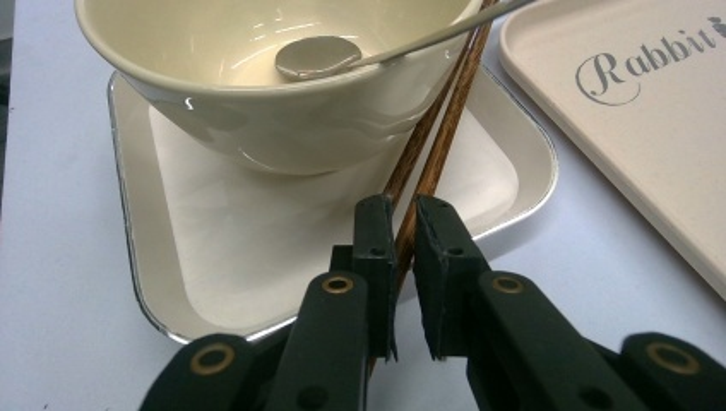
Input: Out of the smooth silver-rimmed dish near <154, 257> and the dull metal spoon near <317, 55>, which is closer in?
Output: The smooth silver-rimmed dish.
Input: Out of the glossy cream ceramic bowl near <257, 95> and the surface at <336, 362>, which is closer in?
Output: The surface at <336, 362>.
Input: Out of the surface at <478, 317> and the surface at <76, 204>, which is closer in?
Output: The surface at <478, 317>.
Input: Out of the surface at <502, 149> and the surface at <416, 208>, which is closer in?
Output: The surface at <416, 208>.
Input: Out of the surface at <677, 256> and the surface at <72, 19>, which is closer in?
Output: The surface at <677, 256>.
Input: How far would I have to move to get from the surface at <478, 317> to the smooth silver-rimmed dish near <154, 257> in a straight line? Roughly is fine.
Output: 107 mm.
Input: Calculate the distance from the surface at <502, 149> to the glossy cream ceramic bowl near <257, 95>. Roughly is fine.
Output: 110 mm.
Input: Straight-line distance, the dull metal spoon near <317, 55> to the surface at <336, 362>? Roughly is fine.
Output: 141 mm.
